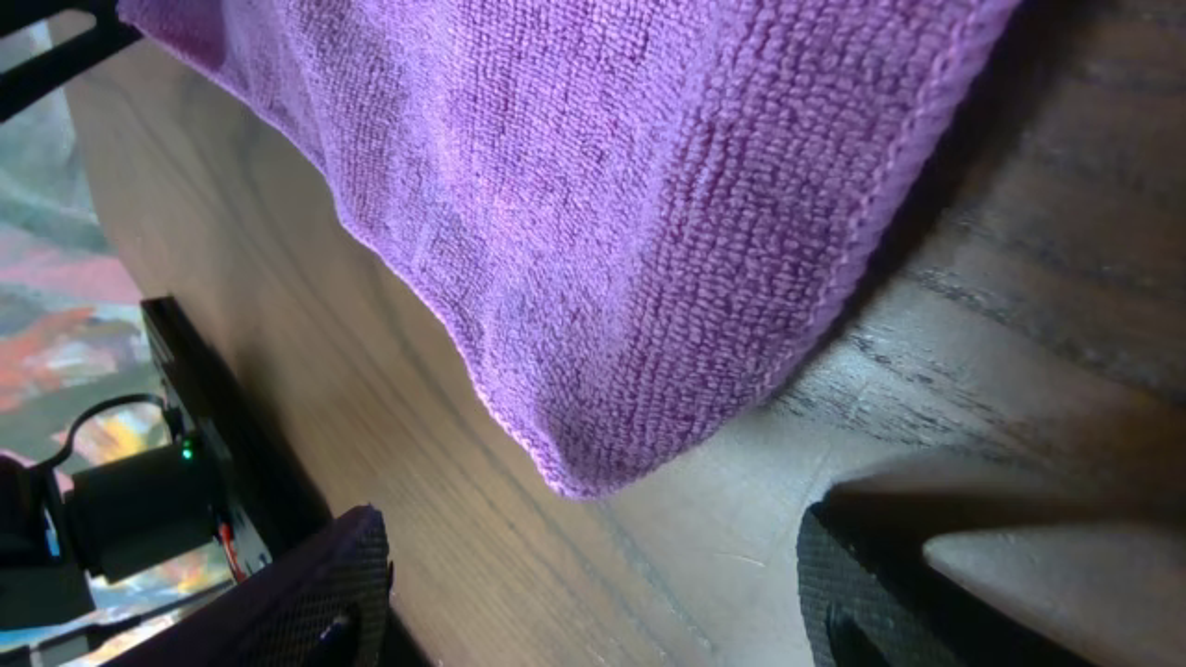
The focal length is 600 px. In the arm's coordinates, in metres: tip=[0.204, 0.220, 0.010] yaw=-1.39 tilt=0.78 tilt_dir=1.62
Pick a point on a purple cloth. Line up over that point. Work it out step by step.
Purple cloth: at (619, 169)
Where the gripper would land: (686, 483)
Gap right in the picture: about -0.015 m
Gap up in the picture: about 0.057 m
Picture right, in the arm's axes = (cos(yaw), sin(yaw)) = (cos(-1.39), sin(-1.39)) = (0.180, -0.984)
Picture up, in the arm's axes = (-sin(yaw), cos(yaw)) = (0.984, 0.180)
Move = gap right * picture right + gap up * picture up = -0.015 * (0.180, -0.984) + 0.057 * (0.984, 0.180) = (0.053, 0.025) m
New position = tip + move = (0.204, 0.220) + (0.053, 0.025) = (0.257, 0.245) m
Distance to move = sqrt(0.053^2 + 0.025^2) = 0.059 m
Already lined up (within 0.02 m)? 0.059 >= 0.02, so no
